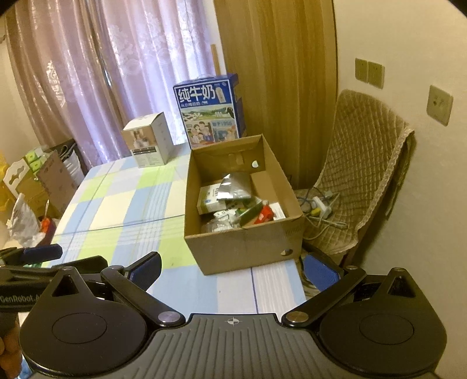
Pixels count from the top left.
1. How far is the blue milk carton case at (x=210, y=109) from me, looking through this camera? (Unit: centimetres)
72
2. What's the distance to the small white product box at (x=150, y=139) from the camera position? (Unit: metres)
0.73
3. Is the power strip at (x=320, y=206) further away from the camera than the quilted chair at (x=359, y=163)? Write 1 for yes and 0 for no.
1
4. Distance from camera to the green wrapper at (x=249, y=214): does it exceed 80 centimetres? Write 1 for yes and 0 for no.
0
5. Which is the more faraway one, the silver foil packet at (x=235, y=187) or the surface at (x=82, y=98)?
surface at (x=82, y=98)
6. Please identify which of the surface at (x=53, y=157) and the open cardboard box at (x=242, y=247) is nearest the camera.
open cardboard box at (x=242, y=247)
